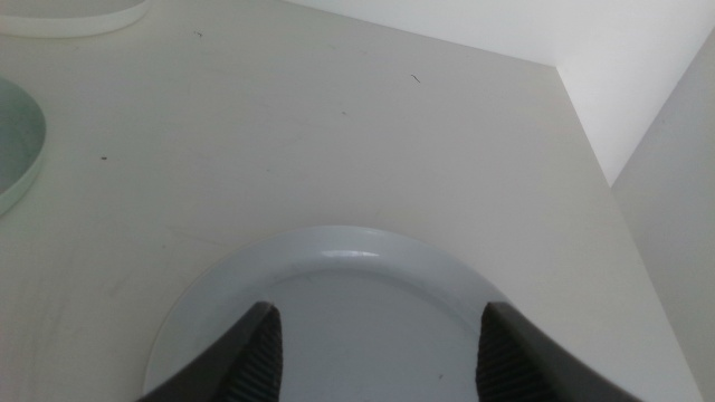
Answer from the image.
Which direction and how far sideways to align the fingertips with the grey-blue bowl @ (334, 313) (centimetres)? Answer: Maybe 1.9cm to the left.
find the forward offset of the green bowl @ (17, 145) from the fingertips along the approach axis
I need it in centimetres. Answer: 21.1cm.
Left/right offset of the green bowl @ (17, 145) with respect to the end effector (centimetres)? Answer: Roughly 22.2cm to the left.
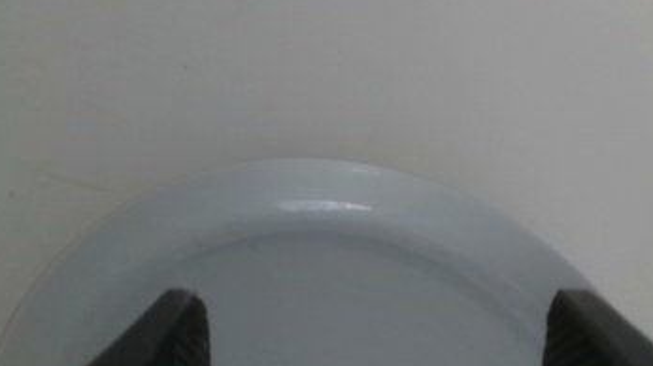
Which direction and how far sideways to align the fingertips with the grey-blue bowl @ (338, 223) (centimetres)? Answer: Maybe 0.7cm to the left.
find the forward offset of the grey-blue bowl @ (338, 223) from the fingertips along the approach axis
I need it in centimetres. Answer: 16.1cm.
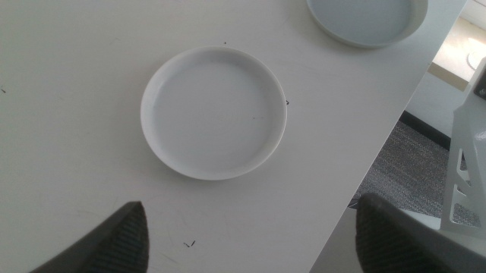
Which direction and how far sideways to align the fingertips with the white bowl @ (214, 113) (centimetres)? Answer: Maybe 3.9cm to the left.
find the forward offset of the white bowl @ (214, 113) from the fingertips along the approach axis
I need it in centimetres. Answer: 31.2cm.
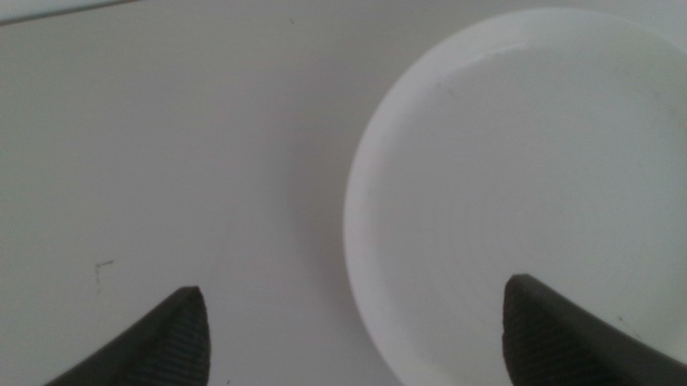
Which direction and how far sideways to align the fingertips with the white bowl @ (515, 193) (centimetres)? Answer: Maybe 7.7cm to the right.
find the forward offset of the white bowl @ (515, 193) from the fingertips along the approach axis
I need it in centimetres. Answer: 11.3cm.
